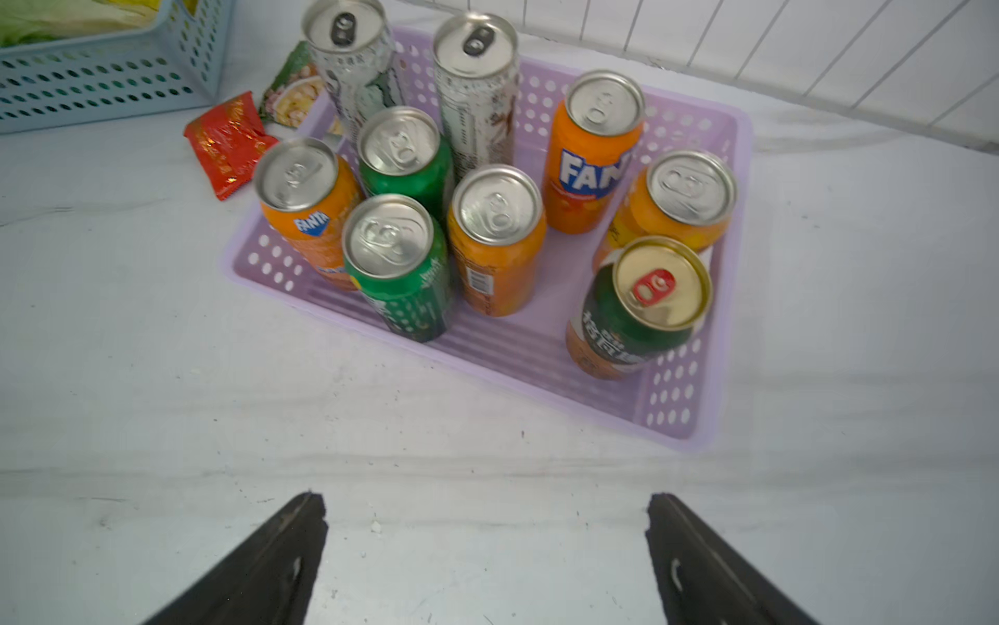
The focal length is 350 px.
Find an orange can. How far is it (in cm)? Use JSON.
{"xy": [307, 187], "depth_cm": 22.5}
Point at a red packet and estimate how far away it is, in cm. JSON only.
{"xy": [227, 137], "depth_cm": 36.8}
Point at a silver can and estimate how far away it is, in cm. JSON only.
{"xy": [476, 59], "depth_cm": 21.5}
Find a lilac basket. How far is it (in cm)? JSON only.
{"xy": [664, 404], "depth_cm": 25.3}
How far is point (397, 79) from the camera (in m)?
0.252
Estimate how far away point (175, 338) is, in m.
0.316
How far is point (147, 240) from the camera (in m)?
0.350
